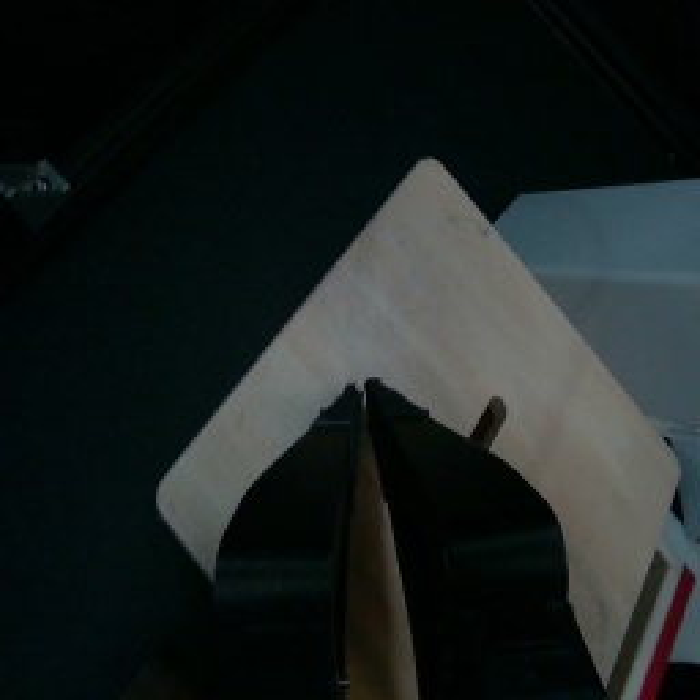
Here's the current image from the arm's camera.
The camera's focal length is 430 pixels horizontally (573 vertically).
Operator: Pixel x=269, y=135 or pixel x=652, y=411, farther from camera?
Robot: Pixel x=269, y=135
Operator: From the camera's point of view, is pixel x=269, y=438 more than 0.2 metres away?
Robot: No
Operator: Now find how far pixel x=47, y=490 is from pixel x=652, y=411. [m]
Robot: 0.347 metres
